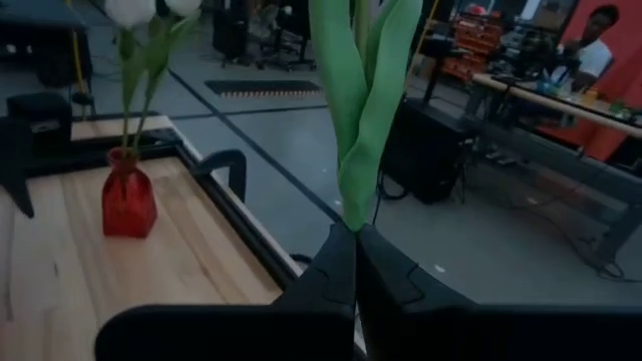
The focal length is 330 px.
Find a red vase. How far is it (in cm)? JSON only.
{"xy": [127, 205], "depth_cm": 40.3}
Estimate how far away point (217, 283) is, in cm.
38.7
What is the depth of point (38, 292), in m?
0.333
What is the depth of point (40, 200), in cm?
44.1
